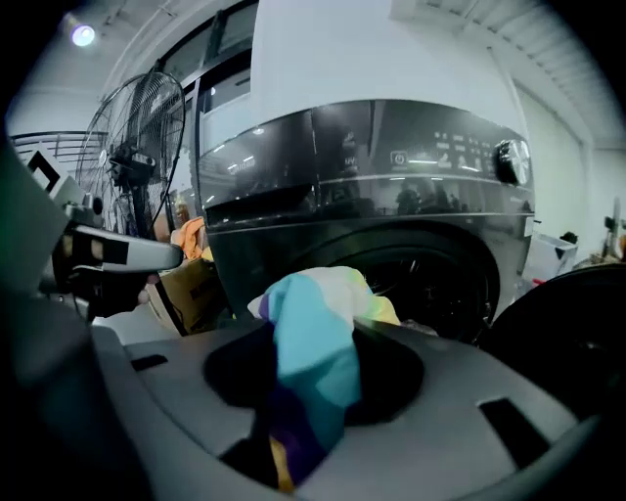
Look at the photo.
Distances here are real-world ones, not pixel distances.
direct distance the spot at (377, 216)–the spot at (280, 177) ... 11.3 cm
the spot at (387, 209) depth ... 13.9 cm
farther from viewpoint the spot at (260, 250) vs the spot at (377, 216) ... the spot at (260, 250)
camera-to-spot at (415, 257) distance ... 14.9 cm
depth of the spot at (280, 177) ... 15.6 cm
